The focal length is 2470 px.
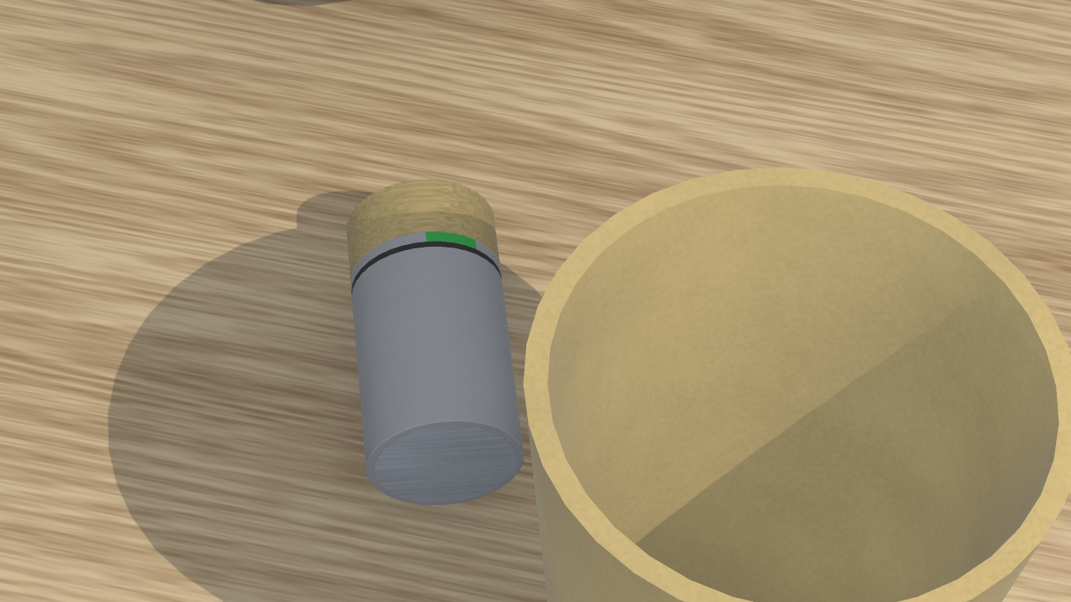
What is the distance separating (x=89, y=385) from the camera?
42.7 cm

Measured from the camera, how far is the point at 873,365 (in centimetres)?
34.6

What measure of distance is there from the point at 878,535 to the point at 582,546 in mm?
81

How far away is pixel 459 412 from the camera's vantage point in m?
0.396

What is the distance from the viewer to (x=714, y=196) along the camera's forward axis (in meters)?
0.324

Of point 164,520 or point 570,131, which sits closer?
point 164,520

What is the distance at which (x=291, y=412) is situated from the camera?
0.425 m

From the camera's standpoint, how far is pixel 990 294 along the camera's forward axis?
32.1 centimetres

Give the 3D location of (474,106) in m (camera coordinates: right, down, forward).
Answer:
(-0.012, -0.037, 0.467)

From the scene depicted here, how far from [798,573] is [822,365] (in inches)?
1.91

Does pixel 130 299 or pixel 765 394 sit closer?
pixel 765 394

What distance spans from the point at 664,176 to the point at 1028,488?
0.522ft

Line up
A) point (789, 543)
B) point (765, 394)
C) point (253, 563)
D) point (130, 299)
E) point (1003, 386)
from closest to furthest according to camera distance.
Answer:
point (1003, 386) → point (765, 394) → point (789, 543) → point (253, 563) → point (130, 299)

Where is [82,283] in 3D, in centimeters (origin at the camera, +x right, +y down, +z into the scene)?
(-8.0, -0.3, 43.9)

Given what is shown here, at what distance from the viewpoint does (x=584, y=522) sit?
0.964 feet

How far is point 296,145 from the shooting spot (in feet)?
1.508

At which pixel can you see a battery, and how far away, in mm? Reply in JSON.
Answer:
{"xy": [433, 344], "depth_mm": 403}

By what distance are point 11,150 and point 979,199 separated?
0.589ft
